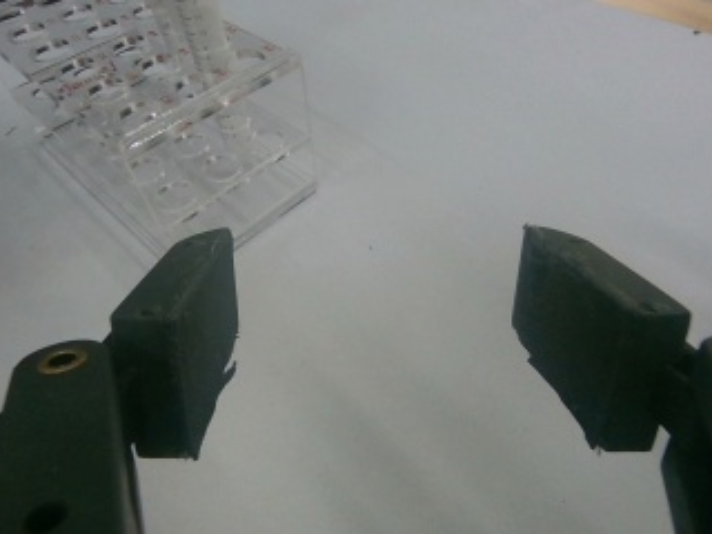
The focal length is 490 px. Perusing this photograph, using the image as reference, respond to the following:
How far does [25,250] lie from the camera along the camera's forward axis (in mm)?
223

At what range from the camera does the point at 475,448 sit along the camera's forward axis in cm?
16.4

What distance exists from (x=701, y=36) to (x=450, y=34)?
0.163m

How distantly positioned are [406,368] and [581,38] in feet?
0.894

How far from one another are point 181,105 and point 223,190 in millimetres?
41

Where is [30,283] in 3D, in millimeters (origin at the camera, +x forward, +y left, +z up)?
(211, 146, -8)

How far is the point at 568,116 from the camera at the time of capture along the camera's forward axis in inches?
10.82

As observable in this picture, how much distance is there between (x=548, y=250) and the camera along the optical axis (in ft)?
0.298

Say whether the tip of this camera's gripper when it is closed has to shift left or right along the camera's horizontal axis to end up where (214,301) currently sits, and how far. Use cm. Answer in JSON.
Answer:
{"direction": "left", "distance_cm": 3.1}

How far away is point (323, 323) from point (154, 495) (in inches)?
3.32

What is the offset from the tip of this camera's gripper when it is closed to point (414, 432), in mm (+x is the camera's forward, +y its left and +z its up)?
(55, -15, -51)

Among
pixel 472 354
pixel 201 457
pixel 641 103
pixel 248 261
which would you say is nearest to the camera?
pixel 201 457

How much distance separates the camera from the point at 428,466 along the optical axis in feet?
0.527

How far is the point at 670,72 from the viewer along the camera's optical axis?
298 millimetres

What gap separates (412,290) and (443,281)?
14 mm

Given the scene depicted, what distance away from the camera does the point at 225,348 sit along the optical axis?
0.092m

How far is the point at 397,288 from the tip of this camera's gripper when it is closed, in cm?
9.4

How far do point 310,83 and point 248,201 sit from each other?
4.31 inches

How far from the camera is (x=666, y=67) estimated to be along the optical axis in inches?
11.86

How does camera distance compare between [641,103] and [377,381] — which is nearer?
[377,381]

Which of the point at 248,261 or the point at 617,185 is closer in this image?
the point at 248,261

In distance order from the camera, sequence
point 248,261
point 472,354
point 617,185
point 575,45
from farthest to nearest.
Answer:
point 575,45
point 617,185
point 248,261
point 472,354

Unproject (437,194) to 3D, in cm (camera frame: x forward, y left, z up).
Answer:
(23.9, -4.0, 3.6)

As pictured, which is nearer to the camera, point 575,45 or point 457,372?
point 457,372

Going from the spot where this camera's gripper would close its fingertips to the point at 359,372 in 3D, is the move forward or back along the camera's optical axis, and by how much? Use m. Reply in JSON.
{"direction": "forward", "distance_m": 0.070}

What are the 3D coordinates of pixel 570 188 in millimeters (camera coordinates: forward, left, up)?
(239, -105, 39)

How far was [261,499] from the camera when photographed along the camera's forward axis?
15.5 centimetres
